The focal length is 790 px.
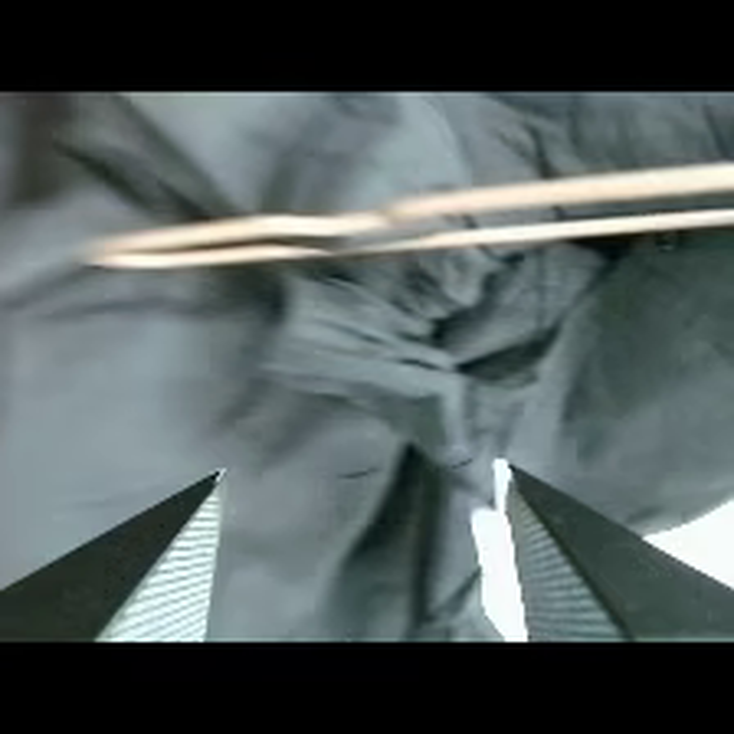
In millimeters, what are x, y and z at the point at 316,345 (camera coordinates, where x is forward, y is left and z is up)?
(308, 10, 13)

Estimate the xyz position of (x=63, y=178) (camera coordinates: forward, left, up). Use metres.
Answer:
(0.261, 0.092, 0.067)

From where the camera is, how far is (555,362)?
14.53 inches

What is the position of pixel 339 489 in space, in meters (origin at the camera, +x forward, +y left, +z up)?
(0.330, 0.001, -0.046)

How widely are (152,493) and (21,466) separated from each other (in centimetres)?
4.6

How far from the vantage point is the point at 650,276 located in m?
0.372

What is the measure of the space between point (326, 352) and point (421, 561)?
0.386ft

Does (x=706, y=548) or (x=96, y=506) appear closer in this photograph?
(x=96, y=506)

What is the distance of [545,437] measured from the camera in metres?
0.370

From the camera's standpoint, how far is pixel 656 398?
370 millimetres

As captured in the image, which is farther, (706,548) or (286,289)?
(706,548)

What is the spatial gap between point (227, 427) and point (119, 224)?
0.083 m

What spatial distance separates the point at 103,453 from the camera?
10.79 inches

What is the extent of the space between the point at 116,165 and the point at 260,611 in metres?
0.175

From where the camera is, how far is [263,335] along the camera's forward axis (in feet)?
0.981

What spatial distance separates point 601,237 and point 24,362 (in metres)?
0.256

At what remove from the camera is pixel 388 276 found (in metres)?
0.320

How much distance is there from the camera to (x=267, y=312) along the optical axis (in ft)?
0.977

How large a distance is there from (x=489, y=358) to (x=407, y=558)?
3.92 inches

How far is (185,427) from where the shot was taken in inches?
11.34
